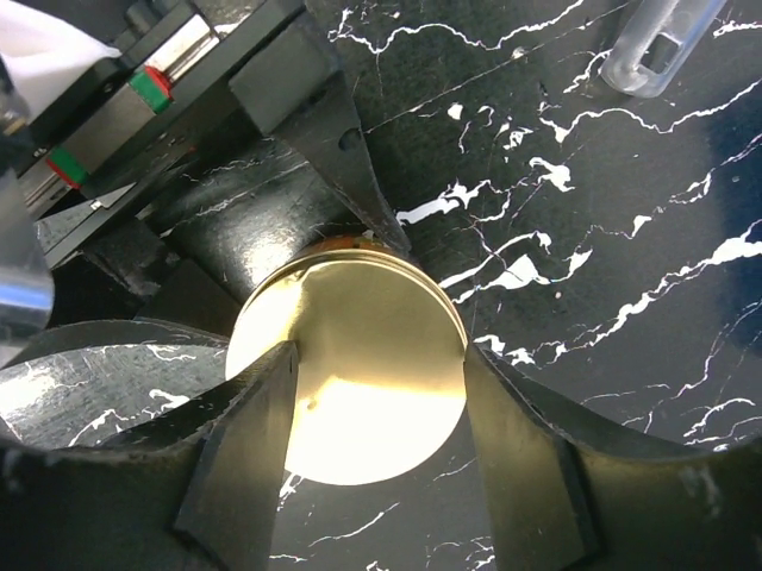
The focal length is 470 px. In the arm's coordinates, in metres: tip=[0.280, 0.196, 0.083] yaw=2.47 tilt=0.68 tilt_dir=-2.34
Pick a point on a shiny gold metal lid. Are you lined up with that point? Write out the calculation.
Shiny gold metal lid: pixel (379, 336)
Going straight down, the gripper lands at: (379, 347)
Gap right in the image ≈ 0.000 m
Gap up in the image ≈ 0.004 m
Image right, in the arm's axes = (cos(yaw), sin(yaw)) = (cos(2.47), sin(2.47)) = (-0.783, 0.622)
Image up, in the arm's axes = (-sin(yaw), cos(yaw)) = (-0.622, -0.783)
Move = gap right · image right + gap up · image up = 0.000 · (-0.783, 0.622) + 0.004 · (-0.622, -0.783) = (-0.002, -0.003) m
Target = tip + move = (0.280, 0.196) + (-0.002, -0.003) = (0.278, 0.193) m
Length of the move = √((-0.002)² + (-0.003)²) = 0.004 m
Lined up (within 0.02 m)? 0.004 < 0.02, so yes
